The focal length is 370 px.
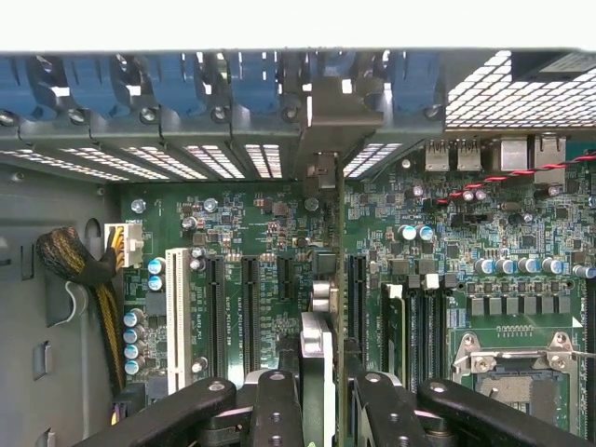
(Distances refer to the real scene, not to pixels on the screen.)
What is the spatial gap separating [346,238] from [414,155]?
6.1 cm

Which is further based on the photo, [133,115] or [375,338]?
[375,338]

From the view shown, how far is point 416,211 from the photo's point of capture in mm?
216

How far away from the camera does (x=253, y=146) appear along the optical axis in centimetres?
12.3

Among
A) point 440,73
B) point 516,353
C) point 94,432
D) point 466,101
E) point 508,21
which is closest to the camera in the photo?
point 508,21

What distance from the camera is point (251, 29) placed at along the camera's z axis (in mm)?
63

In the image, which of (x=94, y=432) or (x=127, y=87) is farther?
(x=94, y=432)

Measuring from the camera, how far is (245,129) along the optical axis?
10.7 cm

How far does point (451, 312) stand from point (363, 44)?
19.1 centimetres

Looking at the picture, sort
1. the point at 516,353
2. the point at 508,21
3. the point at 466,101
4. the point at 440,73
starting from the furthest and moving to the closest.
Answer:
the point at 516,353, the point at 466,101, the point at 440,73, the point at 508,21

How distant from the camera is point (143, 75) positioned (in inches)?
3.98

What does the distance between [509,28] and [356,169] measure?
0.112 m

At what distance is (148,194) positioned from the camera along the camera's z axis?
0.212 meters

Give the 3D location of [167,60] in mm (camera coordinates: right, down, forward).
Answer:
(-32, -41, 88)

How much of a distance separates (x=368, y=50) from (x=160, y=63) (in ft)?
0.171

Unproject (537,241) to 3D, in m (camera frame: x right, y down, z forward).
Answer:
(0.144, 0.008, 0.218)

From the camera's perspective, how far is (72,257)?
145 mm

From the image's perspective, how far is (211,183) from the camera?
0.700 feet

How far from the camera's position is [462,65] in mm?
101

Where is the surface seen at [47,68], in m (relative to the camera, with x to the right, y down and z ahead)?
(-0.067, -0.043, 0.097)

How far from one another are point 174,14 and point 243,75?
0.030 m

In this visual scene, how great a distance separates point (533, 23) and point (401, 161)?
0.144m

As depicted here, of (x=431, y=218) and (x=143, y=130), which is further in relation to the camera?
(x=431, y=218)
